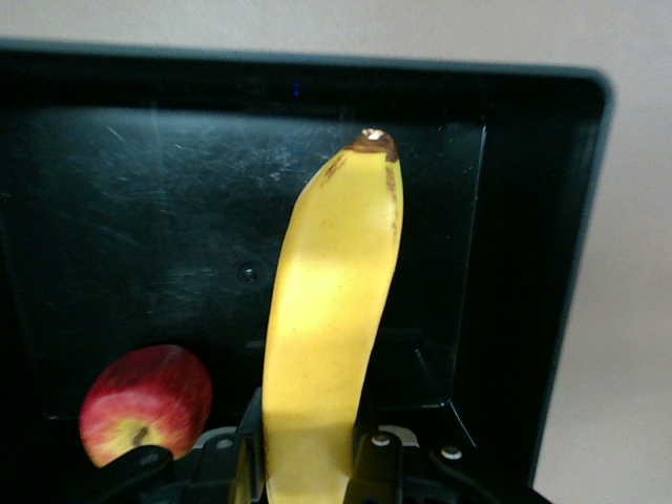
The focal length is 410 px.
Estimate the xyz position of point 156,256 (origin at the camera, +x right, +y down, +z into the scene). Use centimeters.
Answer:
(-11.9, 0.0, 26.5)

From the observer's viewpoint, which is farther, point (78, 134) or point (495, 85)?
point (78, 134)

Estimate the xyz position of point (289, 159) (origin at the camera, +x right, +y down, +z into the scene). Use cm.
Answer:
(-3.1, -6.1, 25.4)

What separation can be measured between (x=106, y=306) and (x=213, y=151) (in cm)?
12.8

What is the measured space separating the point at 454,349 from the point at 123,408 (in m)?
0.222

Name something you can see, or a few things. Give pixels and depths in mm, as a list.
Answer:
- box floor [428, 263]: 284 mm
- banana [332, 315]: 120 mm
- red apple [142, 404]: 224 mm

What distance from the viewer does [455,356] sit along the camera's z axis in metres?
0.307

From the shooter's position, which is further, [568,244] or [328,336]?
[568,244]

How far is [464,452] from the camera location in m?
0.108

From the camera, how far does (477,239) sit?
0.275 meters

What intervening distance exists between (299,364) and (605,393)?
32.1 centimetres

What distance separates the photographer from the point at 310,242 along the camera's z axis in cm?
11.6

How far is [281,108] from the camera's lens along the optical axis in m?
0.245

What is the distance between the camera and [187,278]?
0.271m

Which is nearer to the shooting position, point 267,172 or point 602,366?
point 267,172

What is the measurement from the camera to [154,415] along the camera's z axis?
0.740 ft

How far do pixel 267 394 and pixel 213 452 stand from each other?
0.023 metres

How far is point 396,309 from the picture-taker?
292 millimetres
